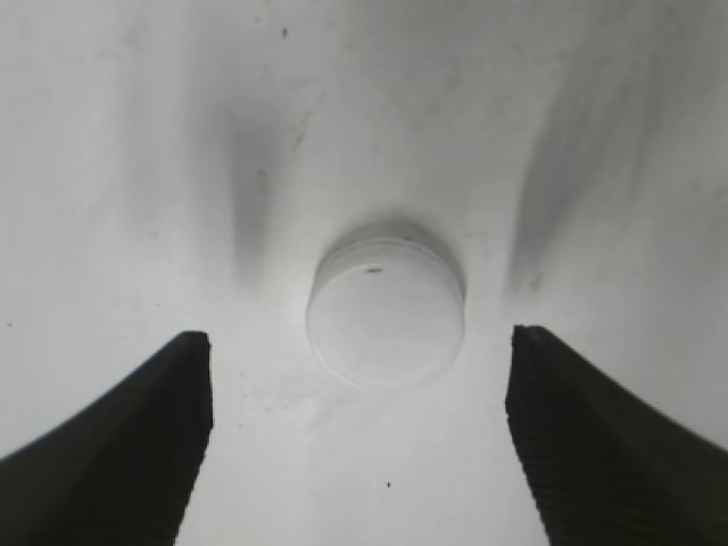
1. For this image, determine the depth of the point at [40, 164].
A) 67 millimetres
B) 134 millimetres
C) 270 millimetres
B
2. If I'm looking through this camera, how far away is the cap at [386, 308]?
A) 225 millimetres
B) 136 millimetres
B
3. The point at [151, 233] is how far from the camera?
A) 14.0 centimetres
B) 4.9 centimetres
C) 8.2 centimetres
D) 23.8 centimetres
A
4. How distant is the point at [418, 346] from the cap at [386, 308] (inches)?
0.5 inches.
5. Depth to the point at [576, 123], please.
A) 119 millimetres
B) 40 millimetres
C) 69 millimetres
A
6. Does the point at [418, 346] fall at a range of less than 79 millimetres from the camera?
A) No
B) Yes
A
